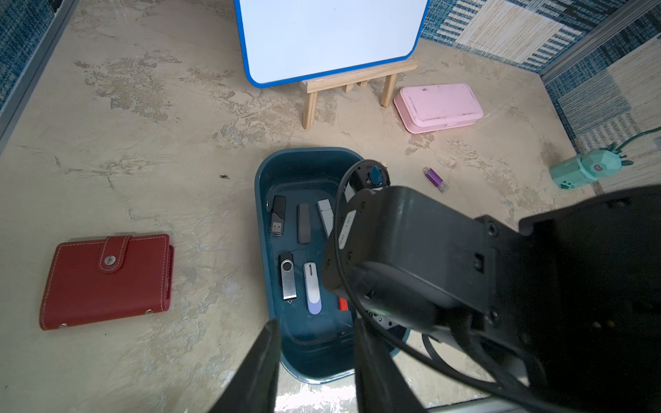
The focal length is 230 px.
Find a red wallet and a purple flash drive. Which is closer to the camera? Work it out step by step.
Red wallet: pixel (111, 276), depth: about 24.0 cm
Purple flash drive: pixel (430, 174), depth: about 43.0 cm
Compare the depths: 24.0 < 43.0
Answer: red wallet
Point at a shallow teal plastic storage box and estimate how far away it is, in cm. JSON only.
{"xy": [299, 174], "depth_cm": 34.5}
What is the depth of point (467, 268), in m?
0.09
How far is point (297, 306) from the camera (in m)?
0.29
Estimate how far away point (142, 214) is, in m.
0.28
